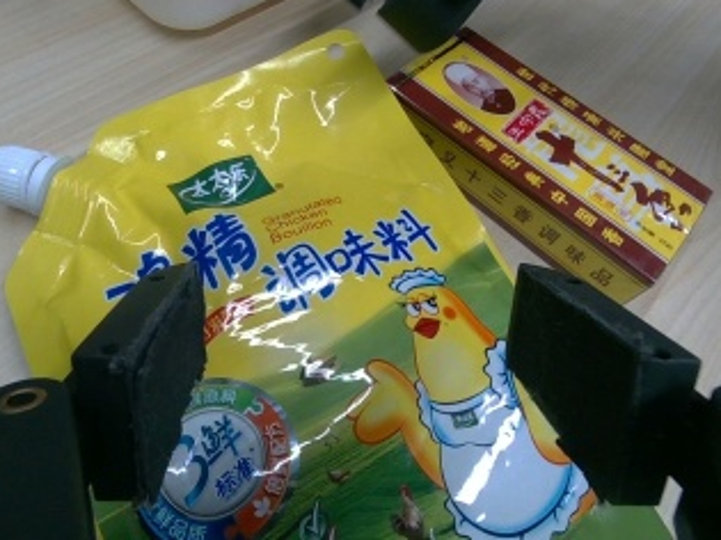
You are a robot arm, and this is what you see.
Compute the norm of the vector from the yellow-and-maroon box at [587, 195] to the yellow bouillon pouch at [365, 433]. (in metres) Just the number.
0.119
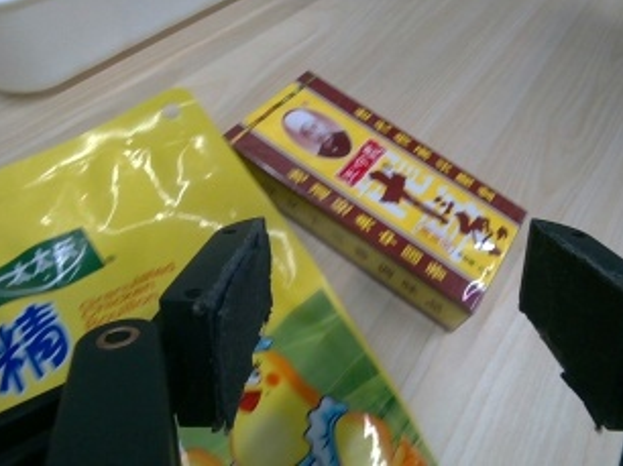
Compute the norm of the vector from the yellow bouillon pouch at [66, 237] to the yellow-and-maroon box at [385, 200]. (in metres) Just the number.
0.116
